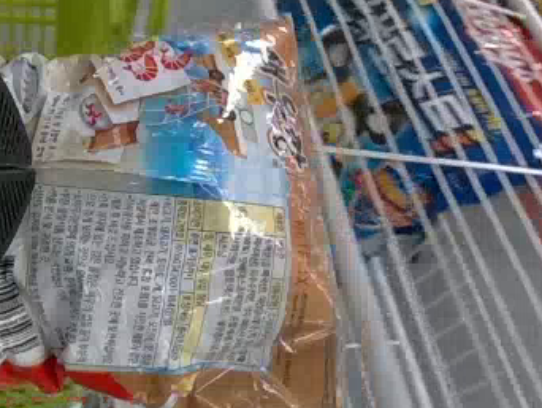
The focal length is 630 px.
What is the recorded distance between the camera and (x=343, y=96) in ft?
1.634

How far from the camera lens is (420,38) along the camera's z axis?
18.57 inches

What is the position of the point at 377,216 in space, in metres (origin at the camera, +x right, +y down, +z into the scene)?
(0.078, 0.009, 0.468)

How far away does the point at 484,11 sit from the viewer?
1.601ft

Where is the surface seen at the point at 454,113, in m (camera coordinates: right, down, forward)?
(0.130, -0.065, 0.447)

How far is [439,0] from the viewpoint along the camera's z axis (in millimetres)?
477

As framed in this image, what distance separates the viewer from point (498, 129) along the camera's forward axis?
1.455 feet

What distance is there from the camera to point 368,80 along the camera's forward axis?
1.597 feet

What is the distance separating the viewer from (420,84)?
1.509ft

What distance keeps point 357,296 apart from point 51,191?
0.131 meters

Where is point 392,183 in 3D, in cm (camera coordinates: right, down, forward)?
(8.8, -1.6, 46.1)

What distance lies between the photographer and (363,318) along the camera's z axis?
254 millimetres

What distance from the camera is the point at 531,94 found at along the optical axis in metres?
0.459
